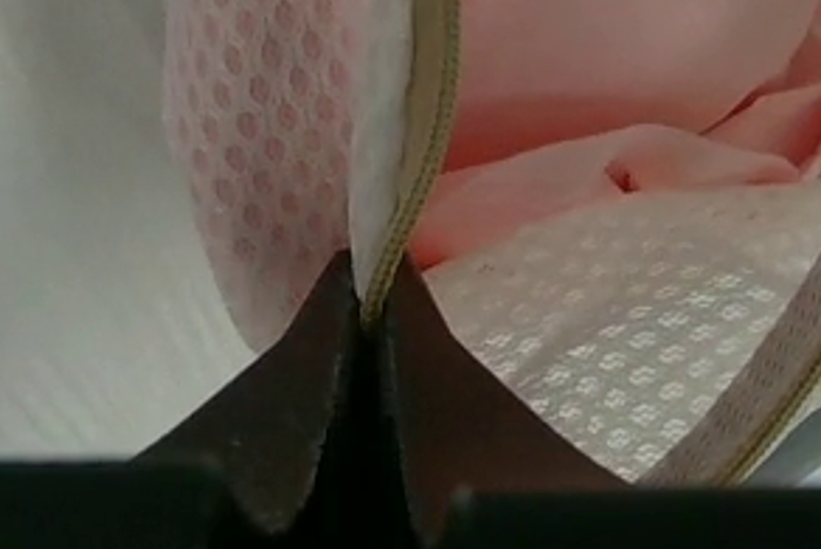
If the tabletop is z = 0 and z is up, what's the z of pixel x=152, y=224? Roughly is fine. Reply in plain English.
It's 0 in up.

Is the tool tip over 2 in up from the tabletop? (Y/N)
Y.

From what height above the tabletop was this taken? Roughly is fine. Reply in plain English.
The camera is at 8 in.

